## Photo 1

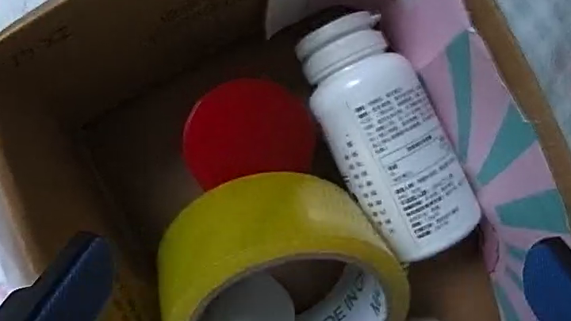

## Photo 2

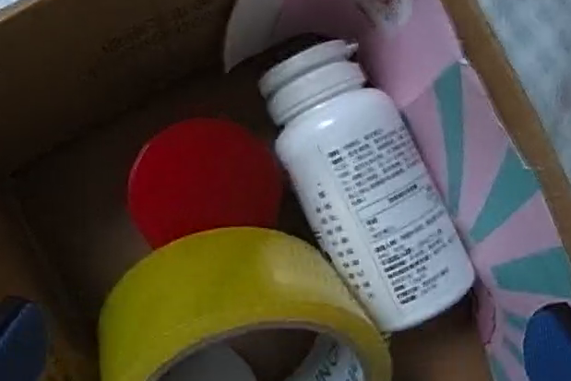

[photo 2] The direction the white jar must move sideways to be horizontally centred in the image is left.
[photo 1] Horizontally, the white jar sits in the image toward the right.
